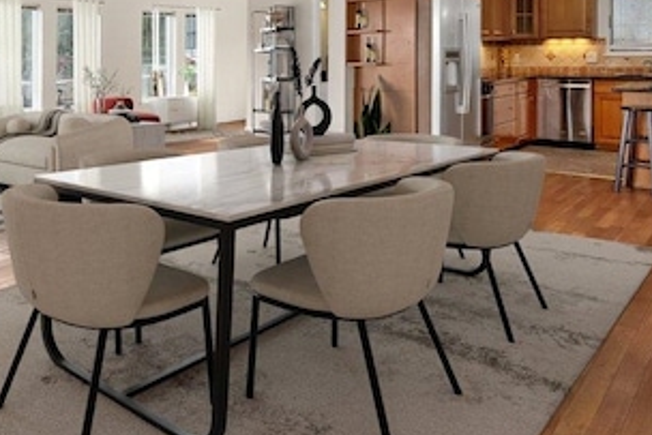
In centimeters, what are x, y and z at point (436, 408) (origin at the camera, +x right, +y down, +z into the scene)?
(38, 67, 259)

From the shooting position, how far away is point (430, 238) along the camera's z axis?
233 centimetres

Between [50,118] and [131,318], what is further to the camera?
[50,118]

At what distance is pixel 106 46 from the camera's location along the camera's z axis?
10.1 meters

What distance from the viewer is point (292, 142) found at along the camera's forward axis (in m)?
3.26

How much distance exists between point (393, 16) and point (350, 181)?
14.4 ft

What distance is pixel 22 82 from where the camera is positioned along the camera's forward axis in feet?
30.2

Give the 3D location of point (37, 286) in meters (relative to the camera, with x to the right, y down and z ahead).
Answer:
(-0.91, 0.21, 2.13)

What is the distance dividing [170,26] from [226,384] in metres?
10.1

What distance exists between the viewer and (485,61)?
955 centimetres

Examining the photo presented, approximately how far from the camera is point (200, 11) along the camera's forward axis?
11407mm

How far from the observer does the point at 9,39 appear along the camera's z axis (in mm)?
8727

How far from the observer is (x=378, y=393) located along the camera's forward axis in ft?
7.40

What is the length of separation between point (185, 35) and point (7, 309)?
8.84m

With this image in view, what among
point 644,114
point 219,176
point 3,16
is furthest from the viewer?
point 3,16

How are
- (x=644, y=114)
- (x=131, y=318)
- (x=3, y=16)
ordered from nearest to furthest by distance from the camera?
(x=131, y=318) → (x=644, y=114) → (x=3, y=16)

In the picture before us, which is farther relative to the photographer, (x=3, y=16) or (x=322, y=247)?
(x=3, y=16)

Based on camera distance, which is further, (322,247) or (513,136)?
(513,136)

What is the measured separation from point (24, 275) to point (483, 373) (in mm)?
1775

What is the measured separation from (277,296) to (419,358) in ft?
2.86

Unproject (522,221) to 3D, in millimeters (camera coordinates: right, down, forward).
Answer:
(867, 7, 3212)

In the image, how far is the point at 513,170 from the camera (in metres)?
3.09

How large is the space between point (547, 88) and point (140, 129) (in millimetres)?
5545
